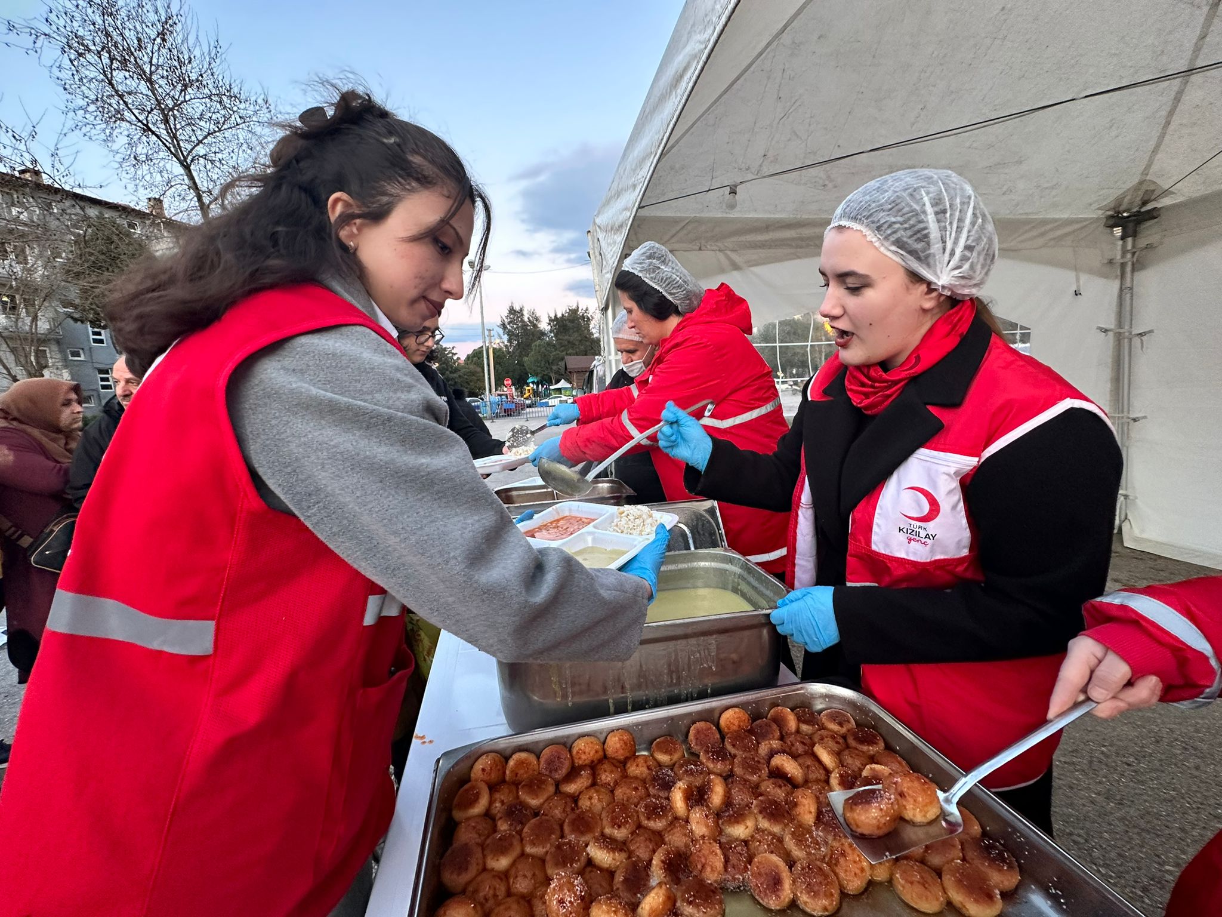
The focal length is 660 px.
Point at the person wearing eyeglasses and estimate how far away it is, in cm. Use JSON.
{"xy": [444, 390], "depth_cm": 186.5}
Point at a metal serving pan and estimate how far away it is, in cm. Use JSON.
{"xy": [660, 653], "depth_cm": 68.7}
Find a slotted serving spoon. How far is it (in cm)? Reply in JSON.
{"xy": [947, 799], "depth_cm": 56.0}
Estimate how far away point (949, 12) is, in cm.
134.1
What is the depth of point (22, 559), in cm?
155.6
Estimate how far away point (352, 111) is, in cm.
55.1
